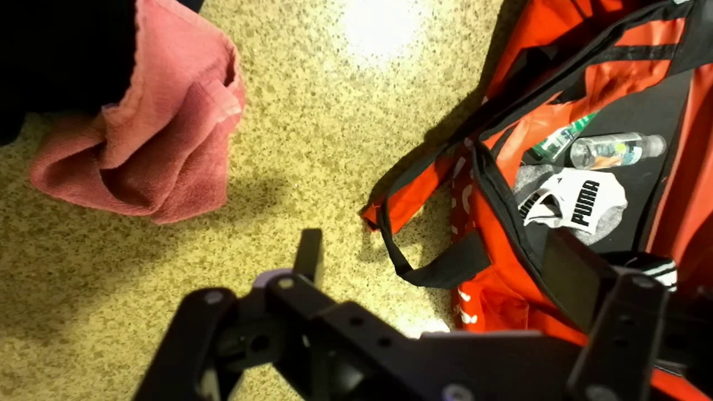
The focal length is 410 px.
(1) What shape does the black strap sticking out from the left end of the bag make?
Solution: A loop
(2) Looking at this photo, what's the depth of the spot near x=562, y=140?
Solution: 0.421 metres
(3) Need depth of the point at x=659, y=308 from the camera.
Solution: 0.101 metres
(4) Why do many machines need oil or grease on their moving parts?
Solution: It reduces friction, so the parts move smoothly and wear out more slowly.
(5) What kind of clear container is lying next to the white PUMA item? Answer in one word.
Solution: Bottle
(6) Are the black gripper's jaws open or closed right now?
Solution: Open
